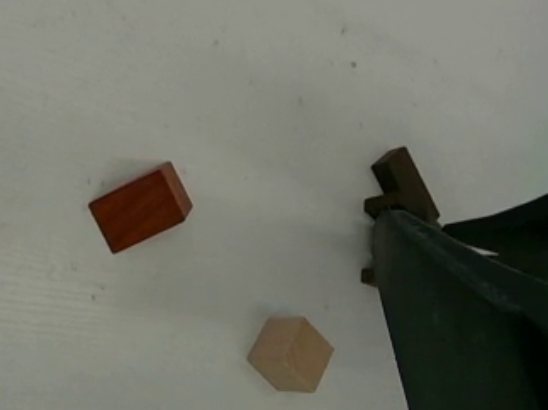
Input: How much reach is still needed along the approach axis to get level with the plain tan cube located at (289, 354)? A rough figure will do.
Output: 75 mm
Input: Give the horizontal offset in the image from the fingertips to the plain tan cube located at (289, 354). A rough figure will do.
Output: Right by 55 mm
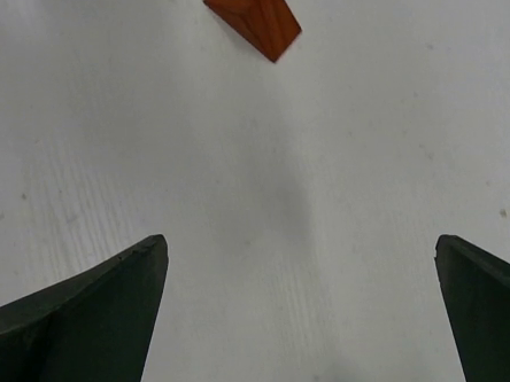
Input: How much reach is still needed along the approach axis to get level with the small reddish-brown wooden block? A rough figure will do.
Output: 176 mm
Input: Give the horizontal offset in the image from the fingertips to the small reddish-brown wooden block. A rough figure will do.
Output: Left by 37 mm
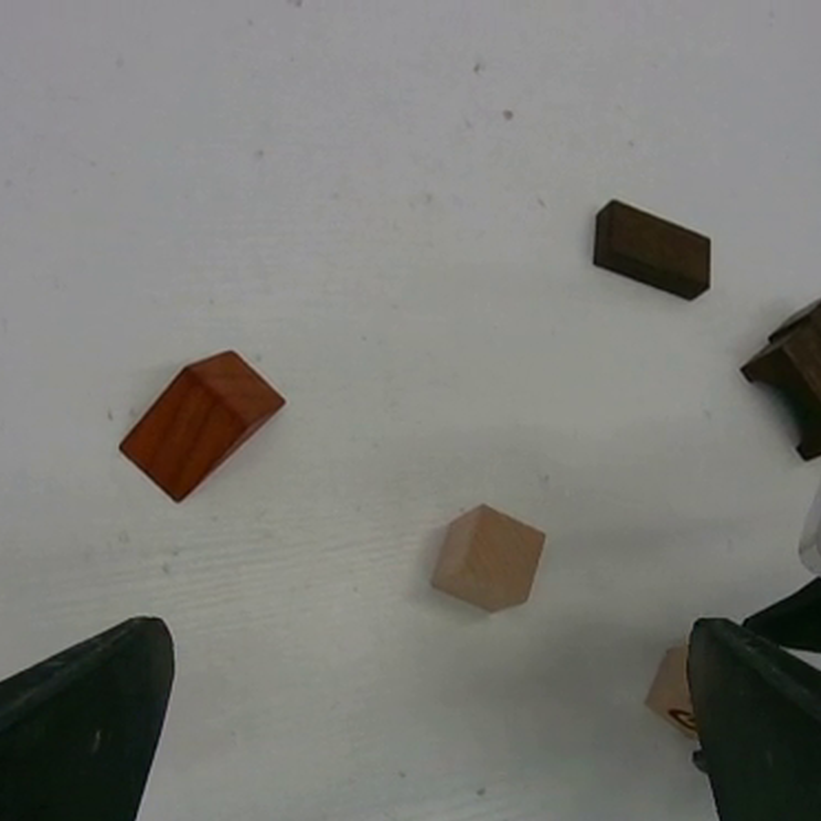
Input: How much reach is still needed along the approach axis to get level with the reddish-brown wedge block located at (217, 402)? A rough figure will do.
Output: 160 mm
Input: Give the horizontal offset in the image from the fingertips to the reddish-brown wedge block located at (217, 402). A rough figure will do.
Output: Left by 80 mm
